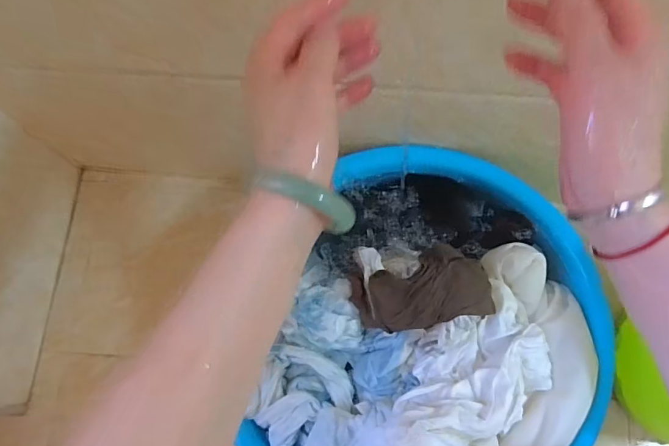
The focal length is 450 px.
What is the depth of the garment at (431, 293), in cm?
55.3
